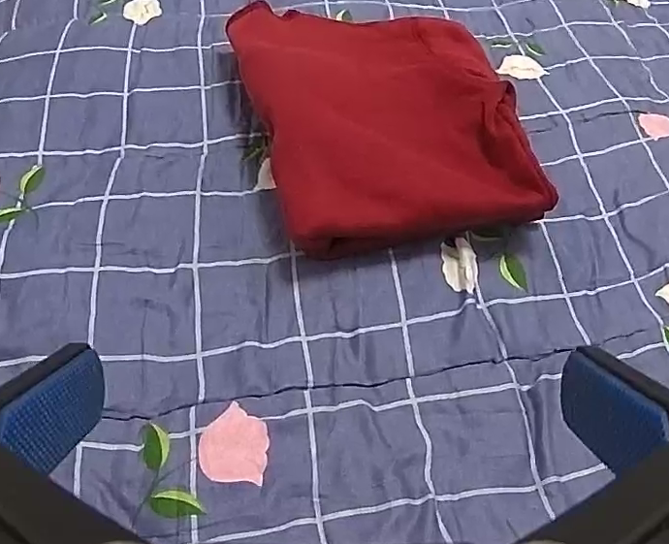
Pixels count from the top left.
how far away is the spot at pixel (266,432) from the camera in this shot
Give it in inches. Around 15.8 inches.
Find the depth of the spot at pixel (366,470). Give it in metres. Close to 0.391 metres.
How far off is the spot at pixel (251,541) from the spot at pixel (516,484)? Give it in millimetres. Estimated: 153 millimetres.
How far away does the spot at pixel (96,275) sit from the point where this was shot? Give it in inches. Close to 17.9 inches.
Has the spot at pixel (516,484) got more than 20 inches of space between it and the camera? No
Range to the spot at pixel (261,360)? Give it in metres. 0.435 metres.
